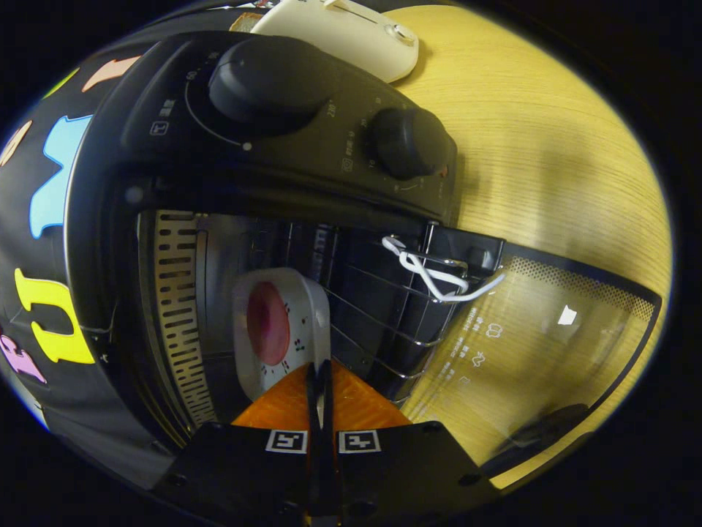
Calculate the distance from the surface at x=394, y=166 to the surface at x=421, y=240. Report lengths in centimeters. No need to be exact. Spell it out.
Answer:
five centimetres
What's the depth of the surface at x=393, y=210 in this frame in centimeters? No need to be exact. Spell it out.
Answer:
ten centimetres
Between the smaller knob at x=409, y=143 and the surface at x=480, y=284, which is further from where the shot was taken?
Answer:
the surface at x=480, y=284
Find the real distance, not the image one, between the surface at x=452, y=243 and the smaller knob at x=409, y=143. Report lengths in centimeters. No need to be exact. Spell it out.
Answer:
six centimetres
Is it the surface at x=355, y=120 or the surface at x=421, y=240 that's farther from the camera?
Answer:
the surface at x=421, y=240
